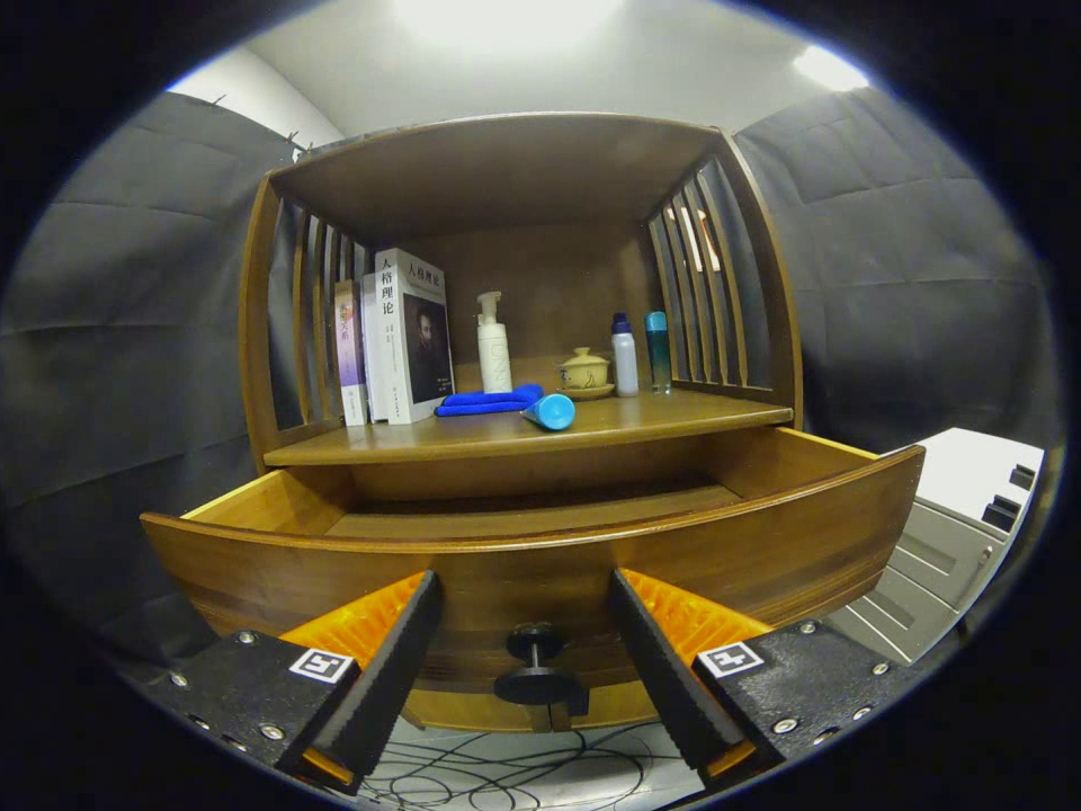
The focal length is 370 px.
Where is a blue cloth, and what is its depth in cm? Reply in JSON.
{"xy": [511, 401], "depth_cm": 49.5}
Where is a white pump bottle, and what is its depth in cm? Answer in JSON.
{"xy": [491, 330], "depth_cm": 53.1}
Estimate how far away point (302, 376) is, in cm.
40.0
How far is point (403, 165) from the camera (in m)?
0.33
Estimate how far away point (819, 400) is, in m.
0.93
